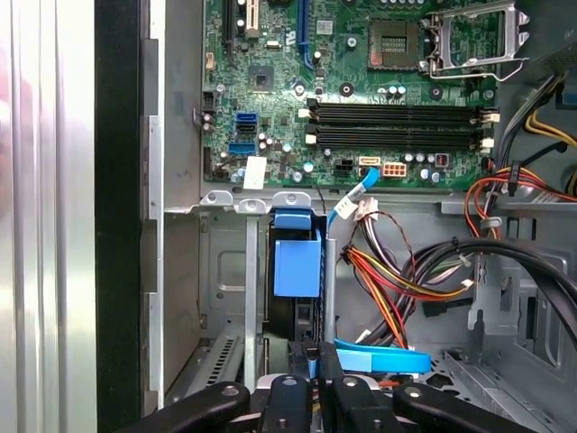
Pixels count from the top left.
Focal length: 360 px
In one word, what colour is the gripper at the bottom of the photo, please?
Black

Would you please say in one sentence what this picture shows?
The picture shows the inside of an open metal computer case, with a green motherboard at the top, tangled cables below it and a black robot gripper reaching in from the bottom.

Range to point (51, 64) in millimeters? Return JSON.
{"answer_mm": 317}

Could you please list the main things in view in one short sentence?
There is a green circuit board, black memory slots, bundles of coloured wires, some blue parts, a metal case and a black gripper.

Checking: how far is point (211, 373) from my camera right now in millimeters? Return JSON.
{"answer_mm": 243}

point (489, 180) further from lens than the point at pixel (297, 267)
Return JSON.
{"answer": true}

